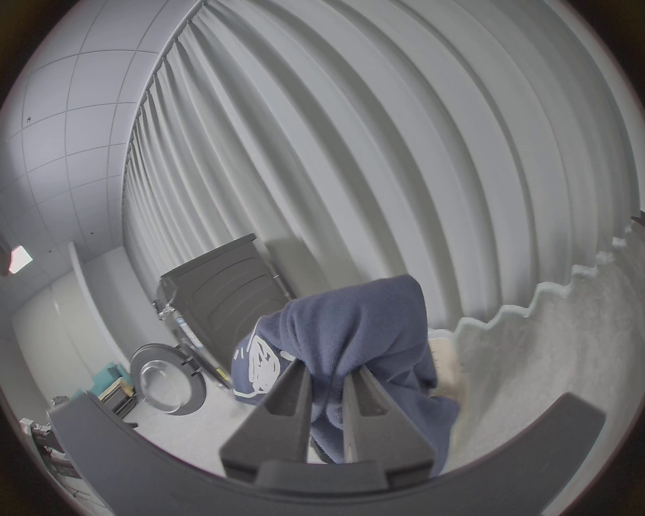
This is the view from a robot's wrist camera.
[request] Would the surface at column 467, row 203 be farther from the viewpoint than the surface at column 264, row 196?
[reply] no
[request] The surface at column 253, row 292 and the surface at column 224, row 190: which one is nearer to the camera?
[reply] the surface at column 253, row 292
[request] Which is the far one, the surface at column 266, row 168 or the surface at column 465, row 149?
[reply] the surface at column 266, row 168
